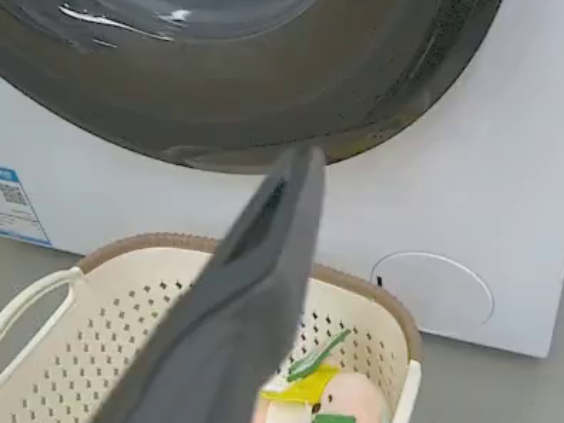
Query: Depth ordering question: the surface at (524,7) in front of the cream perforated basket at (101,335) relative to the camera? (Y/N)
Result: Y
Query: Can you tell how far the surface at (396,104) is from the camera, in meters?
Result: 0.451 m
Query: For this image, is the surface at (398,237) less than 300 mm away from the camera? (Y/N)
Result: N
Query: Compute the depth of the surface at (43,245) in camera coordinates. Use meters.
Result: 0.828 m
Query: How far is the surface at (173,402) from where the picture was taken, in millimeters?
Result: 77 mm
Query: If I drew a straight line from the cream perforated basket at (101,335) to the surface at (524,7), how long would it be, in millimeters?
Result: 449 mm
